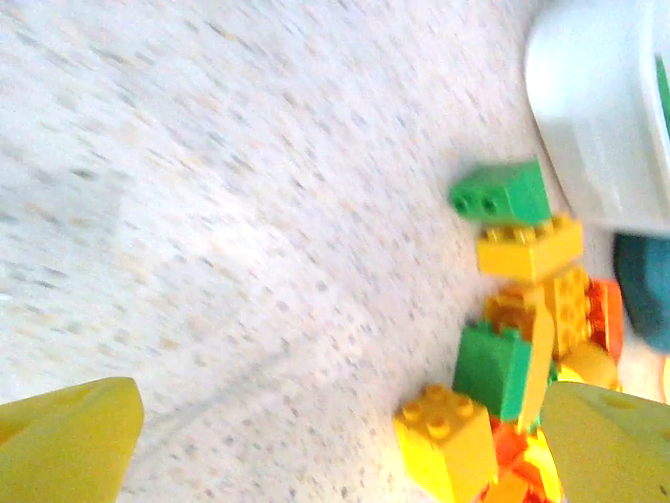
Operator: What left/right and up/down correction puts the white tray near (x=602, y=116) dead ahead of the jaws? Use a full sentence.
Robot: The horizontal and vertical correction to target the white tray near (x=602, y=116) is 0.125 meters right and 0.042 meters up.
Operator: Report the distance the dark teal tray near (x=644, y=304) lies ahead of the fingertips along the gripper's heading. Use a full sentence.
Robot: In the gripper's forward direction, the gap from the tips to the dark teal tray near (x=644, y=304) measures 0.185 meters.
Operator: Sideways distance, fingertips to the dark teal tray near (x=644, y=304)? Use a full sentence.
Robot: I need to move sideways to line up with the dark teal tray near (x=644, y=304), and the move is 0.225 meters right.
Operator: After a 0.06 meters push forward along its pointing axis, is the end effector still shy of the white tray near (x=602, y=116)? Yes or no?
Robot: yes
